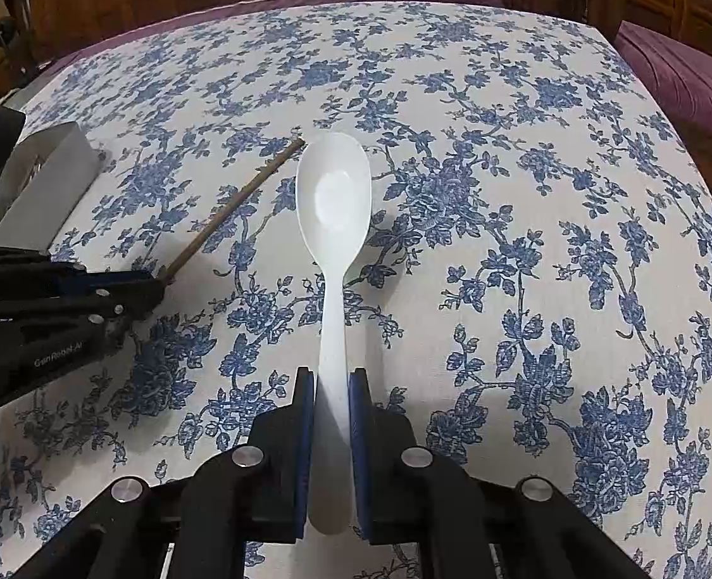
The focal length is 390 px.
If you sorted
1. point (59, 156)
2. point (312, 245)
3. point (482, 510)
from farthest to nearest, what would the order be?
point (59, 156) → point (312, 245) → point (482, 510)

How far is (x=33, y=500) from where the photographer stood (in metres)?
0.144

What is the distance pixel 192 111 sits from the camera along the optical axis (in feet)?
1.113

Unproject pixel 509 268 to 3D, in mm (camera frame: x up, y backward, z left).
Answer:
(11, -201, -84)

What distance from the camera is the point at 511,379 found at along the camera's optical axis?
0.169 m

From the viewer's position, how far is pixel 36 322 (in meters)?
0.115

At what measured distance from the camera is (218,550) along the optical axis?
2.01 inches

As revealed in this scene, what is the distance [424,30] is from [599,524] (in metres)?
0.499

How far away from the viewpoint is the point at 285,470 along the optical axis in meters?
0.077

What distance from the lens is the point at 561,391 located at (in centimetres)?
16.2

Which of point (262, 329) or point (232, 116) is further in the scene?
point (232, 116)

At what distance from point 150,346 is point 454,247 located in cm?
18.0

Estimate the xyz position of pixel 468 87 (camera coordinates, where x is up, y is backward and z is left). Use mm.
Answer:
(182, -310, -105)

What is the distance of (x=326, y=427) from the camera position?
0.370ft

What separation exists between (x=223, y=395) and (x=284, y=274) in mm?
75

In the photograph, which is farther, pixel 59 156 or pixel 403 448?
pixel 59 156

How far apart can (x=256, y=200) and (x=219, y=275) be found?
6.2 centimetres

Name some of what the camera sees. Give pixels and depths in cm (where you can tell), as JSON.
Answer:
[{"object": "white spoon", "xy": [333, 201], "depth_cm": 16.0}, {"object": "purple cushion", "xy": [707, 106]}]
